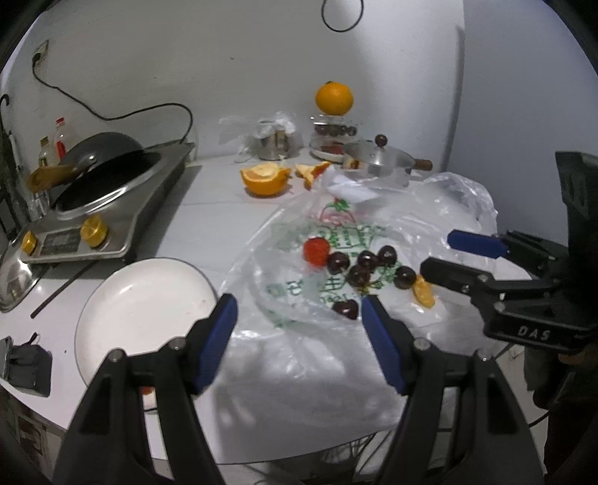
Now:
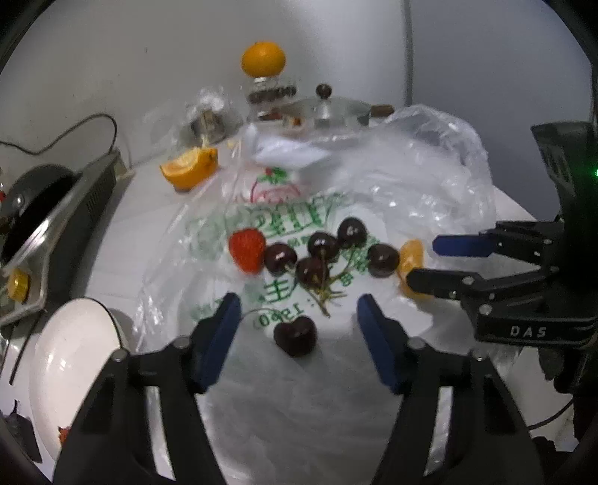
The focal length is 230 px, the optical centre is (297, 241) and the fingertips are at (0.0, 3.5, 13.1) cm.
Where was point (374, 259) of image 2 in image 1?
[400, 275]
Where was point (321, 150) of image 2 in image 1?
[375, 192]
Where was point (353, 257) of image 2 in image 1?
[385, 272]
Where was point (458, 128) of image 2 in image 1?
[477, 192]
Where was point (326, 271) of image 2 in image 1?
[368, 276]
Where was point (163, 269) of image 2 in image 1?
[249, 253]
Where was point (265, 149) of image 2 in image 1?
[337, 184]
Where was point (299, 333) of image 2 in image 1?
[348, 310]
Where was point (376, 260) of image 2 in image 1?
[401, 275]
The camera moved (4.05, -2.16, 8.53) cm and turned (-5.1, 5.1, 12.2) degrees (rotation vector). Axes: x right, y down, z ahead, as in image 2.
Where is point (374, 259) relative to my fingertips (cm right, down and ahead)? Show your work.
In image 1: (400, 275)
Lens distortion: small
Without the rotation = (400, 275) rotated by (5.1, -5.1, -12.2) degrees = (378, 234)
Shift in y = 234 - 259 = -25 px
Pixels from centre = 234 - 241 = -7 px
Depth = (focal length * move down - pixels from centre * move ahead) / shift = (230 * (-2.16) - (-7) * 8.53) / (-25) = (-496.8 - (-59.71)) / (-25) = -437.09 / (-25) = 17.5 cm
Right of the camera ≈ 6.1 cm
Down from the camera ≈ 1.5 cm
Offset = (right, down, depth) - fingertips = (6.1, 1.5, 17.5) - (0.0, 3.5, 13.1) = (6.1, -2.0, 4.4) cm
Between the fingers? no
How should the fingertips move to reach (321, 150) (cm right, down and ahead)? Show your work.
In image 1: (375, 192)
Lens distortion: too large to triangulate
Depth ≈ 21.6 cm
Right of the camera ≈ 2.5 cm
Down from the camera ≈ -9.1 cm
Offset = (right, down, depth) - fingertips = (2.5, -9.1, 21.6) - (0.0, 3.5, 13.1) = (2.5, -12.6, 8.5) cm
Between the fingers? no
